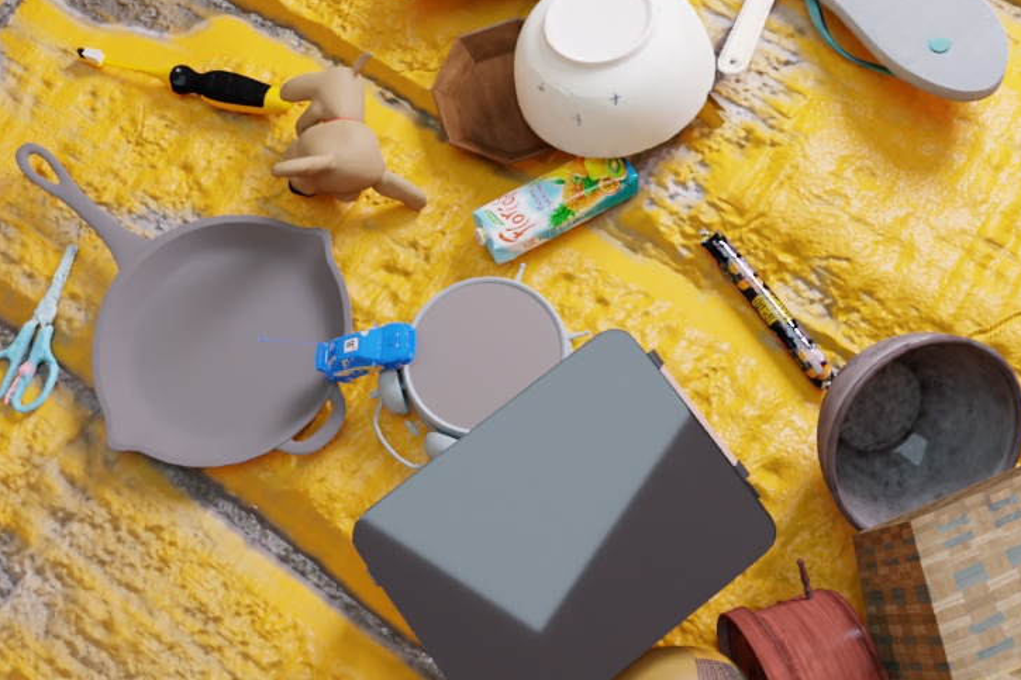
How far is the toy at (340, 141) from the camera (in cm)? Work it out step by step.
Edges: (358, 58), (357, 197)
Real size parallel to the image plane ≈ 10.6 cm
Apparent size = √((358 − 357)² + (197 − 58)²) = 139 px
Focal length ≈ 1290 px
Depth = focal length × real size ÷ apparent size = 1290 × 10.6 ÷ 139 = 98.4 cm
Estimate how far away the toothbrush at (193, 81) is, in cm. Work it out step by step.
Edges: (78, 57), (288, 104)
Real size parallel to the image plane ≈ 17.5 cm
Apparent size = √((288 − 78)² + (104 − 57)²) = 215 px
Depth = focal length × real size ÷ apparent size = 1290 × 17.5 ÷ 215 = 105.0 cm
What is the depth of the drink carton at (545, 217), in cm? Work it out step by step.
Edges: (479, 241), (631, 163)
Real size parallel to the image plane ≈ 12.8 cm
Apparent size = √((631 − 479)² + (241 − 163)²) = 171 px
Depth = focal length × real size ÷ apparent size = 1290 × 12.8 ÷ 171 = 96.6 cm
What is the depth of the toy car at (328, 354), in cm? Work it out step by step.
Edges: (257, 341), (411, 325)
Real size parallel to the image plane ≈ 10.8 cm
Apparent size = √((411 − 257)² + (341 − 325)²) = 155 px
Depth = focal length × real size ÷ apparent size = 1290 × 10.8 ÷ 155 = 89.9 cm
